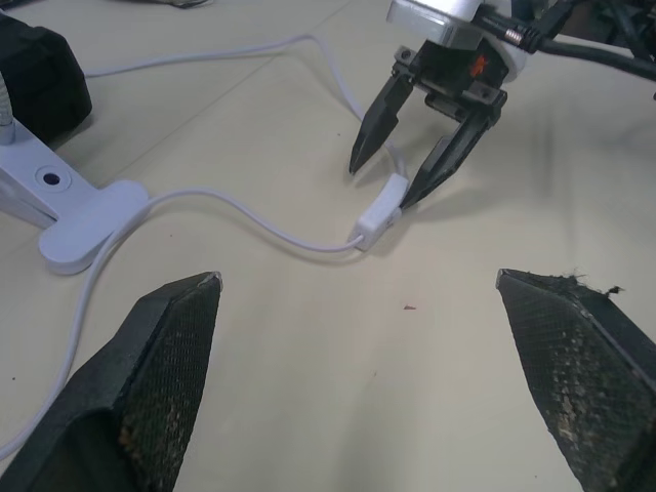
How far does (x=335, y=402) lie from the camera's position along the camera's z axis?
191 mm

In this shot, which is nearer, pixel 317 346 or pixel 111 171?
pixel 317 346

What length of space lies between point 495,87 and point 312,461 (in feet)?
0.77

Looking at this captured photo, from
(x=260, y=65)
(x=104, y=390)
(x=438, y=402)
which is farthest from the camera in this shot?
(x=260, y=65)

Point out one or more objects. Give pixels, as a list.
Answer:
- cord (257,221)

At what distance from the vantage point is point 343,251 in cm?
24.9

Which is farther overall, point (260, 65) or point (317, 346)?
point (260, 65)

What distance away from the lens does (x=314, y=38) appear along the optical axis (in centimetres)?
44.0

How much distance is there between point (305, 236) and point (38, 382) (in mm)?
157

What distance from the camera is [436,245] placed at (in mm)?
259

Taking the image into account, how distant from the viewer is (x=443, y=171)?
0.828 feet

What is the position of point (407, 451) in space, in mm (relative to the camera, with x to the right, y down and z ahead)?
(35, 91, 179)

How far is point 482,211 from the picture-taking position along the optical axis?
0.28 metres

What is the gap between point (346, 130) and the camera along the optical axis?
0.33 m

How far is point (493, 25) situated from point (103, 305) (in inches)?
9.60

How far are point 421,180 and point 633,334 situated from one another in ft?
0.65

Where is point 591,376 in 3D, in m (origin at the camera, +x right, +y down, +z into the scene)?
(0.044, 0.022, 0.067)

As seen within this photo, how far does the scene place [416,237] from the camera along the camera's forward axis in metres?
0.26
